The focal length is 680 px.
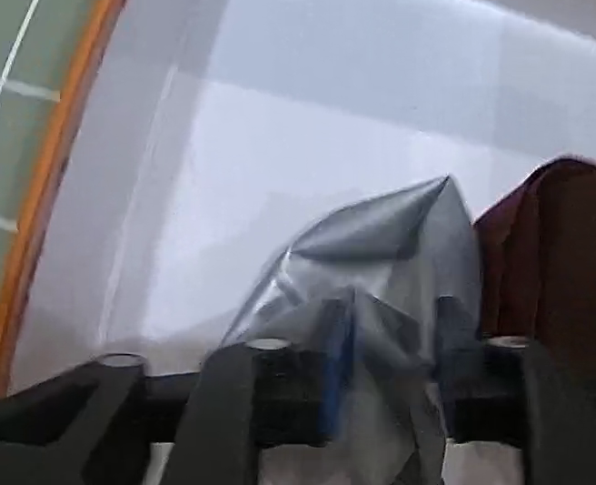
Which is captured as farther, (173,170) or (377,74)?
(377,74)

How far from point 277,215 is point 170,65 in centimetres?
6.3

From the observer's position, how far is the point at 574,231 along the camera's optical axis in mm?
155

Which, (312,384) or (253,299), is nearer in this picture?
(312,384)

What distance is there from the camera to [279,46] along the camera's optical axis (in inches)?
9.42

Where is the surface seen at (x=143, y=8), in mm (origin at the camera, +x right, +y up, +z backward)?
(-37, 52, -147)

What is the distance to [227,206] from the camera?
22.3cm

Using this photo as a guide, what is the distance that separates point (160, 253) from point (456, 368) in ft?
0.444

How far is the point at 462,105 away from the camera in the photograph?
24.7 centimetres

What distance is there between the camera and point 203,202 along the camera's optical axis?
22.2 cm

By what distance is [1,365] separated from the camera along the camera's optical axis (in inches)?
3.91

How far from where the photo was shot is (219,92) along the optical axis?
231 mm

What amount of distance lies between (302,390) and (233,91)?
0.514 feet

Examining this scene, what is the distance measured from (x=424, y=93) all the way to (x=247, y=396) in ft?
0.605

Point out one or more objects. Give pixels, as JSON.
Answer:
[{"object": "silver pouch", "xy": [368, 266]}]

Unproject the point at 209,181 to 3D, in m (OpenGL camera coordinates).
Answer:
(-0.029, 0.020, -0.224)

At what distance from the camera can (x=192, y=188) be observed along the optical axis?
0.728 ft

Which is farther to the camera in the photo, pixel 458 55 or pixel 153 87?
pixel 458 55
